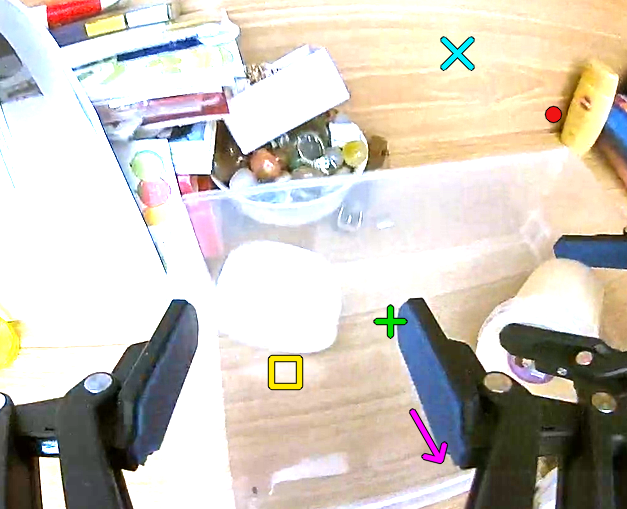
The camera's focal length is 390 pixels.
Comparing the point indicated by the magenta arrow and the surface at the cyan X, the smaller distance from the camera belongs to the point indicated by the magenta arrow.
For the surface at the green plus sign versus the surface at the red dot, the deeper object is the surface at the red dot.
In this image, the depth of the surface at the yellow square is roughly 224 mm.
